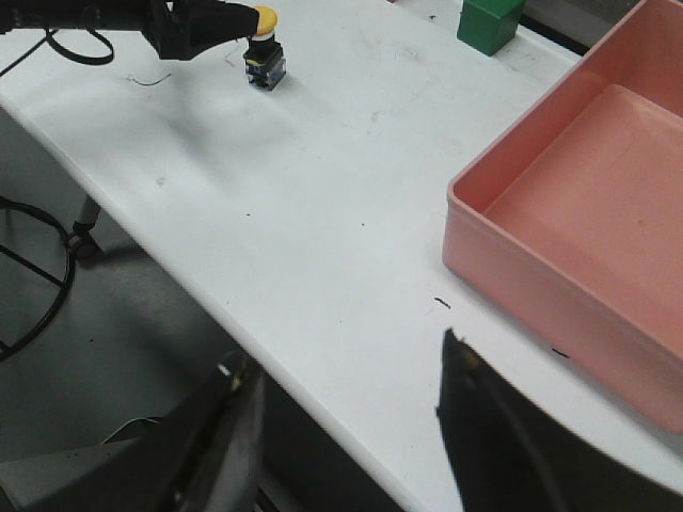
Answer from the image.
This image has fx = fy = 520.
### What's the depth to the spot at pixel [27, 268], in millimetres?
1293 mm.

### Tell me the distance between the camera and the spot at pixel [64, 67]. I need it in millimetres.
584 mm from the camera.

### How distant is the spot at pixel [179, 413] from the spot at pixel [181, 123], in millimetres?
499 mm or so.

